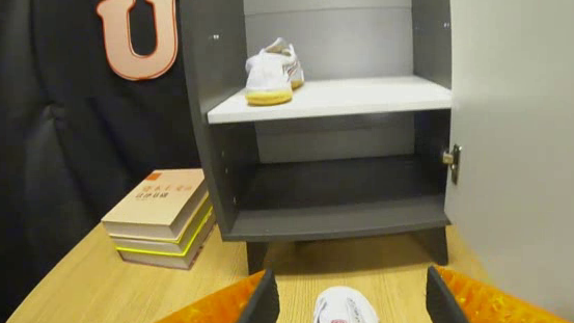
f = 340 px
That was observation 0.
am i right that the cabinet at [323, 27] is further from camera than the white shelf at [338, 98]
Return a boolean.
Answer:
true
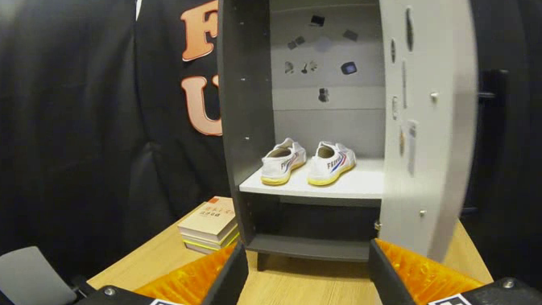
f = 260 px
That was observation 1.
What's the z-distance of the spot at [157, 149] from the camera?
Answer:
approximately 1214mm
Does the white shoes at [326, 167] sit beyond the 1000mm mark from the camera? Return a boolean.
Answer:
false
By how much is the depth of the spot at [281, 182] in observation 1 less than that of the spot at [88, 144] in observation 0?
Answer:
346mm
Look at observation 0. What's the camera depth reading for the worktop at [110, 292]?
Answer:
approximately 531mm
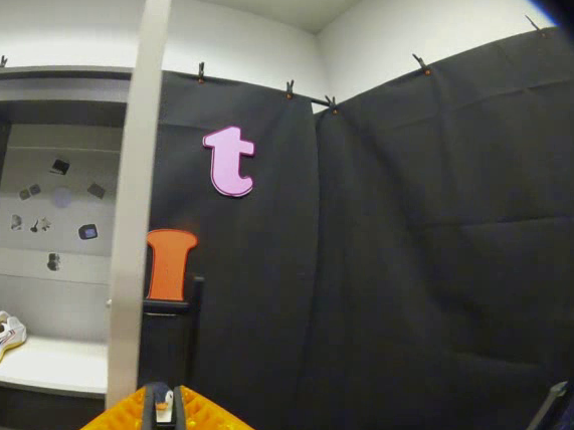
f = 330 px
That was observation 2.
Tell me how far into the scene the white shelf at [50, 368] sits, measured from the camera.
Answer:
approximately 398mm
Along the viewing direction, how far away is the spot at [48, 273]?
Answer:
approximately 590mm
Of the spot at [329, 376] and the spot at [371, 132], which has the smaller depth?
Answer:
the spot at [329, 376]
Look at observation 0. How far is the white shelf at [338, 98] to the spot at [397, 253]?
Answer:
approximately 332mm
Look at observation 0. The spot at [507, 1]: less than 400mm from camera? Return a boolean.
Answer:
true
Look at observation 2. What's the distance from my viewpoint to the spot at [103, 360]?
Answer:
approximately 501mm
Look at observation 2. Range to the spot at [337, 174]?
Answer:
approximately 1244mm
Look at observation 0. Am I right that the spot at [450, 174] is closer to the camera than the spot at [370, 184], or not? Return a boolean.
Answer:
true
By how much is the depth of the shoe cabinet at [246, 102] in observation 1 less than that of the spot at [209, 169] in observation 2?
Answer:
425mm
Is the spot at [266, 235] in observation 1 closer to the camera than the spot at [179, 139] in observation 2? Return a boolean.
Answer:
true
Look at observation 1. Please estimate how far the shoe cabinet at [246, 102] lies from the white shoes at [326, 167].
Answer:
approximately 269mm
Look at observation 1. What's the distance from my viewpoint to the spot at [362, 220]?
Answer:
approximately 713mm
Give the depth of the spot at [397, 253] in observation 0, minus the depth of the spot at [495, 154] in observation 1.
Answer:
-219mm
